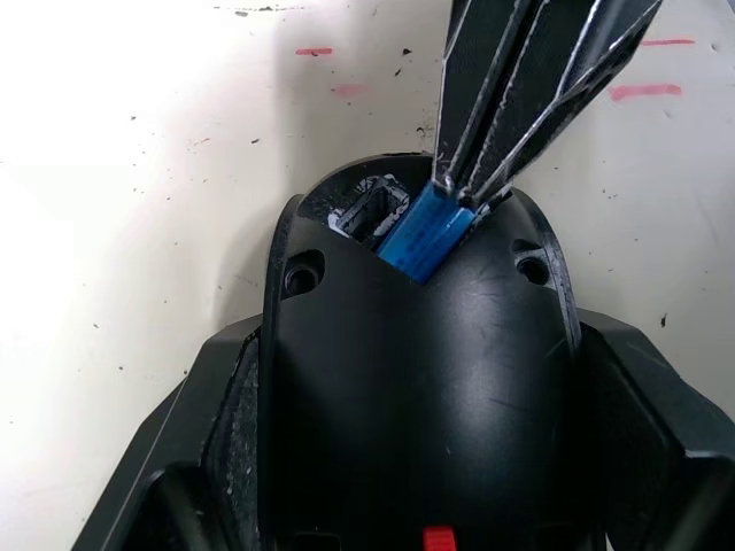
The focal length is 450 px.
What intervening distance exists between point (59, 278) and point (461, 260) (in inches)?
3.90

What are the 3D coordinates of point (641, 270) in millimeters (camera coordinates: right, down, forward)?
(67, -1, 109)

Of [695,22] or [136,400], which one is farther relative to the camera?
[695,22]

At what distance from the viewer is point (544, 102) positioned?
0.219ft

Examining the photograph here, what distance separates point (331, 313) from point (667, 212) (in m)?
0.095

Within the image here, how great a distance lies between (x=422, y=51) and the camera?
13.9 centimetres

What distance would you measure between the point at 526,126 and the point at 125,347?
9.6cm

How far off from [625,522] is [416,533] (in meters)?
0.031

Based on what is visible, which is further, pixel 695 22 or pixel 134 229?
pixel 695 22

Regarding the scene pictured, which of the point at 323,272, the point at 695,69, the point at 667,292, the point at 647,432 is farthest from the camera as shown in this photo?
the point at 695,69

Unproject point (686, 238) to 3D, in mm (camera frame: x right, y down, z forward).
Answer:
(80, -9, 112)

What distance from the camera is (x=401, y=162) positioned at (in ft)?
0.291

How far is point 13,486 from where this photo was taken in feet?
0.304

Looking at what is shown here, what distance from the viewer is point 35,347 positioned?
105mm

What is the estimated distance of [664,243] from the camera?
0.367 ft

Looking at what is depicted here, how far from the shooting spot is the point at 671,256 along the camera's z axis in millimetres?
110

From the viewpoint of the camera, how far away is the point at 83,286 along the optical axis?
0.363ft

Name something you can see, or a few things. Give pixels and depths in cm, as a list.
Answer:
- blue battery (427, 230): 7.7 cm
